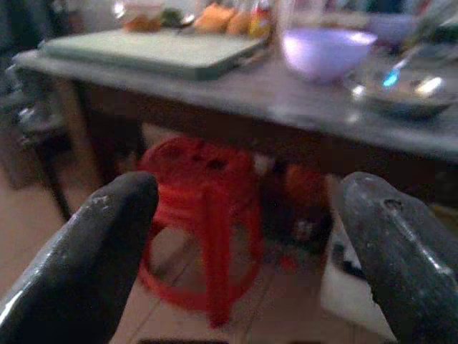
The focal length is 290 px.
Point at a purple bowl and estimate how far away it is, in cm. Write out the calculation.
Location: (325, 64)
Endpoints: (283, 53), (364, 58)
Apparent span = √((364 - 283)² + (58 - 53)²) = 81 px
Real span ≈ 11.8 cm
Depth = focal length × real span / apparent span = 290 × 11.8 / 81 = 42.2 cm
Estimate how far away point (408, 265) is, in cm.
6.4
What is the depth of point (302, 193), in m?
0.935
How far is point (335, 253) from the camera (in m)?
0.779
